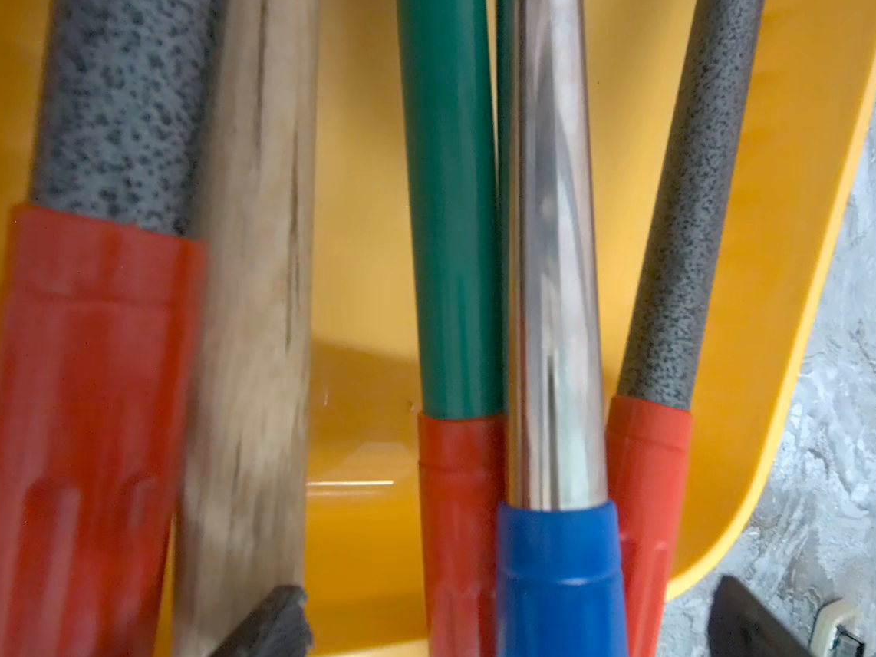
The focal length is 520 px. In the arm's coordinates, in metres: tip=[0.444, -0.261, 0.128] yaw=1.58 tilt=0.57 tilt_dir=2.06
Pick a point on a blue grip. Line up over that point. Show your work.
Blue grip: pixel (562, 613)
Spot straight below the gripper: (460, 539)
Offset right in the image ≈ 0.011 m
Offset up in the image ≈ -0.005 m
Image right, in the arm's axes = (cos(yaw), sin(yaw)) = (cos(1.58), sin(1.58)) = (-0.009, 1.000)
Image up, in the arm's axes = (-sin(yaw), cos(yaw)) = (-1.000, -0.009)
Move = offset right × image right + offset up × image up = 0.011 × (-0.009, 1.000) + (-0.005) × (-1.000, -0.009) = (0.005, 0.011) m
Target = tip + move = (0.444, -0.261) + (0.005, 0.011) = (0.449, -0.250) m
Distance to move = √(0.005² + 0.011²) = 0.012 m
Already lined up (within 0.02 m)? 0.012 < 0.02, so yes
